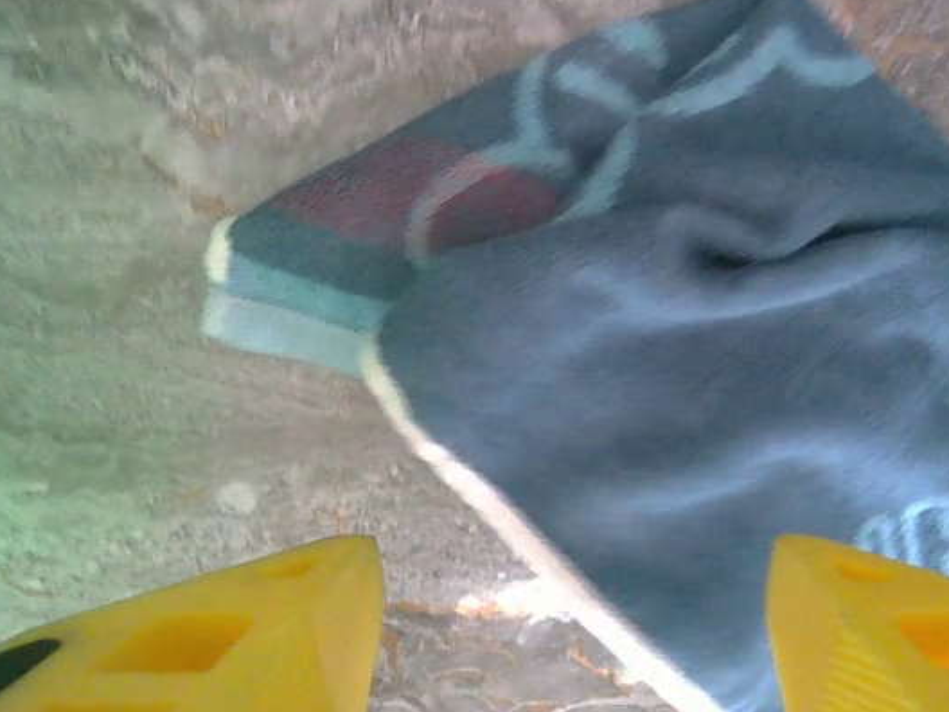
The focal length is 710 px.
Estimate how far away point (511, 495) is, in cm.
17.7
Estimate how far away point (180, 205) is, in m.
0.182
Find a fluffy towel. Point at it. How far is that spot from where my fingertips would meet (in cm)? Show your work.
Where the fingertips would meet: at (574, 575), depth ~ 9.3 cm
Fluffy towel: at (682, 295), depth ~ 16.6 cm
Ahead = object depth - fingertip depth = 16.6 - 9.3 = 7.3 cm
Right of the fingertips ~ 2.6 cm
Down from the fingertips ~ -3.8 cm
Distance = sqrt(ahead**2 + right**2 + down**2) = sqrt(7.3**2 + 2.6**2 + (-3.8)**2) = 8.6 cm
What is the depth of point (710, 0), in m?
0.187
